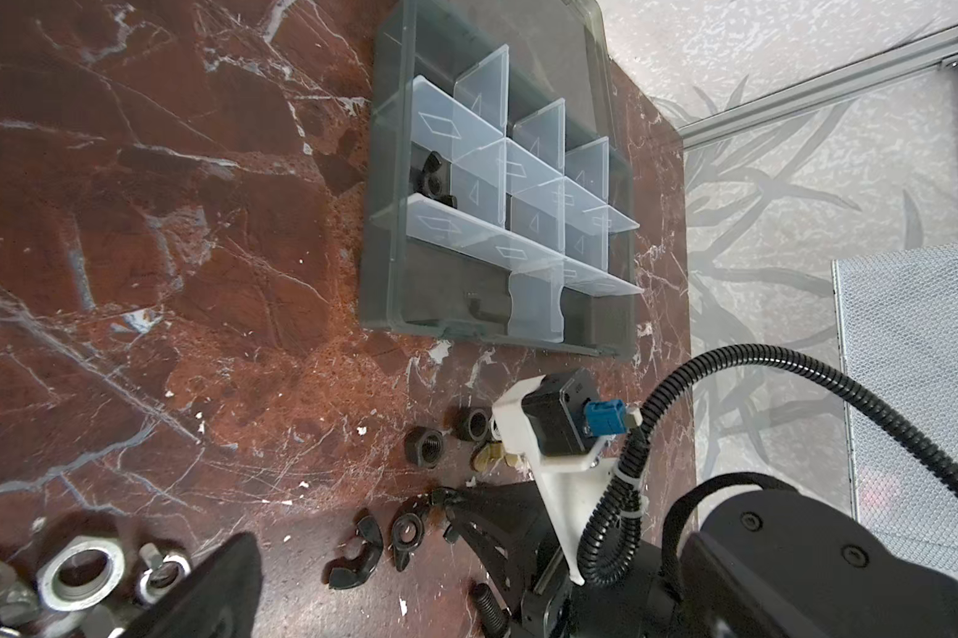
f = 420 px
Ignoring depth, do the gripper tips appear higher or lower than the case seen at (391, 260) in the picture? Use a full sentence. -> The gripper tips are lower in the picture.
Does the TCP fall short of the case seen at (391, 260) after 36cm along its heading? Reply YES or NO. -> NO
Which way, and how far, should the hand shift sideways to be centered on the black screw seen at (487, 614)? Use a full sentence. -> Centering the tool tip on the black screw seen at (487, 614) calls for a sideways translation of 1.2cm right.
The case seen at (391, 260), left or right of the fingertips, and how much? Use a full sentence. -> The horizontal offset in the image from the tool tip to the case seen at (391, 260) is 4.2cm left.
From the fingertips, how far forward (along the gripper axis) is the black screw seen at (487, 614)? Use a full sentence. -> The forward offset of the black screw seen at (487, 614) from the gripper's fingertips along the gripper's pointing direction is 12.2cm.
